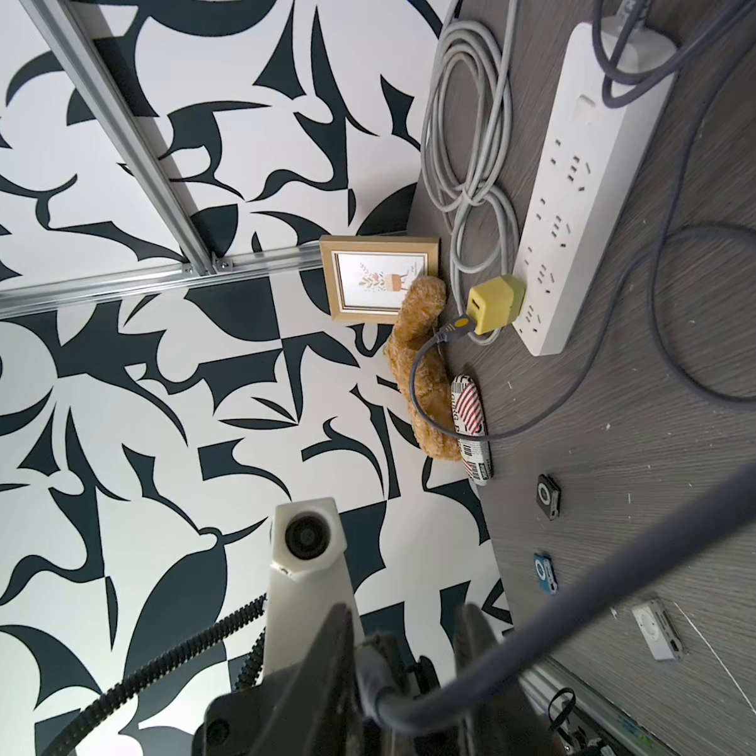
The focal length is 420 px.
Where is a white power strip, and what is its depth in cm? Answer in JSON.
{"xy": [598, 140], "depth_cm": 26.8}
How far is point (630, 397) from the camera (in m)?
0.327
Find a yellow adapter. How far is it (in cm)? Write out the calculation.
Position in the image: (493, 300)
Endpoints: (469, 314), (524, 291)
Span in the image = √((524 - 469)² + (314 - 291)²) = 60 px
True span ≈ 5.4 cm
Depth = focal length · true span / span in the image = 420 · 5.4 / 60 = 37.8 cm
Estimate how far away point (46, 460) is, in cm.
70.4
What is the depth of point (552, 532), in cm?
49.9
